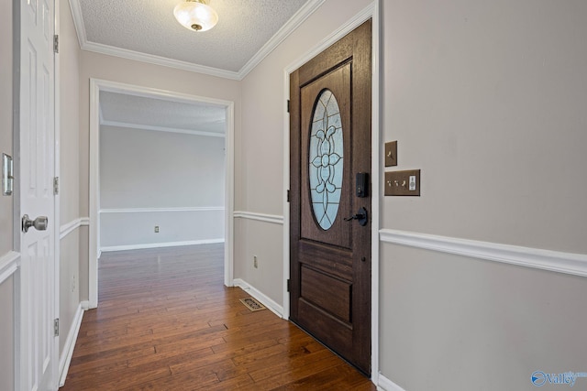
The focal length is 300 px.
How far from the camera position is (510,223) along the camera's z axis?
3.68 feet

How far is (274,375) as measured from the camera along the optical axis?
1.77 m

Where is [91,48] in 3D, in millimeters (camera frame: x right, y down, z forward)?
(-1923, -1404, 2838)

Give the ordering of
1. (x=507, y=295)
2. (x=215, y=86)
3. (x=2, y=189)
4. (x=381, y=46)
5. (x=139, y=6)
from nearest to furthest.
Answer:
(x=2, y=189), (x=507, y=295), (x=381, y=46), (x=139, y=6), (x=215, y=86)

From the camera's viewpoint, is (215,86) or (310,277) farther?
(215,86)

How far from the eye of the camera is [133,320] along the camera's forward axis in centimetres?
255

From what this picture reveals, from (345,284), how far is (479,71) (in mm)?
1358

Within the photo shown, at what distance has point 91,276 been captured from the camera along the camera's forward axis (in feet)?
9.30

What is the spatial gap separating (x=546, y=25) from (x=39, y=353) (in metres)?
2.40

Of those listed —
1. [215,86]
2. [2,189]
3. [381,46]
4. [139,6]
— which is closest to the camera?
[2,189]

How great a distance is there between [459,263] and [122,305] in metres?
2.95

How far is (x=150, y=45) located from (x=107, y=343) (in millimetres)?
2596

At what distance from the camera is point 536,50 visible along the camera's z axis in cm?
105

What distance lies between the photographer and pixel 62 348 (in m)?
1.85

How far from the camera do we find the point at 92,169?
2.83m

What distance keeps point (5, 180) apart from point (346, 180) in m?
1.58

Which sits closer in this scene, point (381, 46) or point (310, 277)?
point (381, 46)

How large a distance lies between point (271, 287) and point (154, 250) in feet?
12.1

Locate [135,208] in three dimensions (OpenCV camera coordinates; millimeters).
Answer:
(-3099, 252, 5848)

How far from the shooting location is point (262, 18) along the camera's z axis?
2.43 meters

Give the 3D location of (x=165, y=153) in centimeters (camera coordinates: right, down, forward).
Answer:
(-262, -87, 612)

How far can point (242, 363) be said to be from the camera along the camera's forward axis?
190 centimetres

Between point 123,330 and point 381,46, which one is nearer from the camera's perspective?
point 381,46
